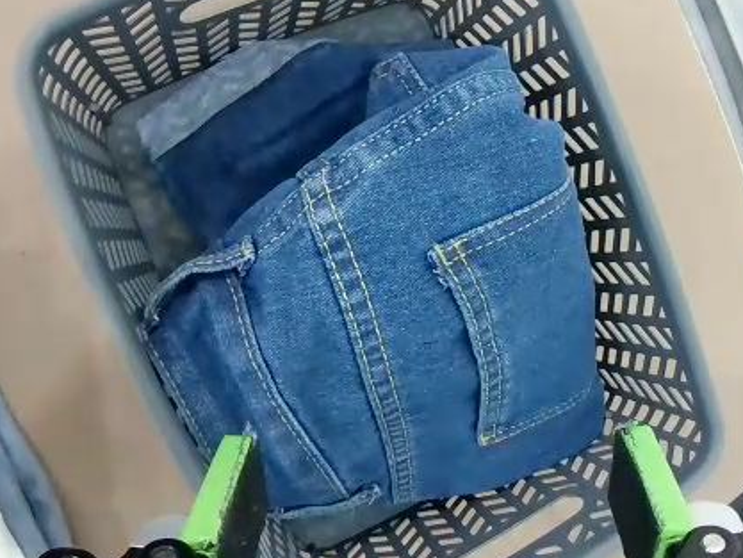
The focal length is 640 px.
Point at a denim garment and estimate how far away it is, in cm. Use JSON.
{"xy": [385, 323], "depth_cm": 23.2}
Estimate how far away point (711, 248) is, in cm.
44.4
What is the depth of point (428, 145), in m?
0.227
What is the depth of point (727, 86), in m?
1.574
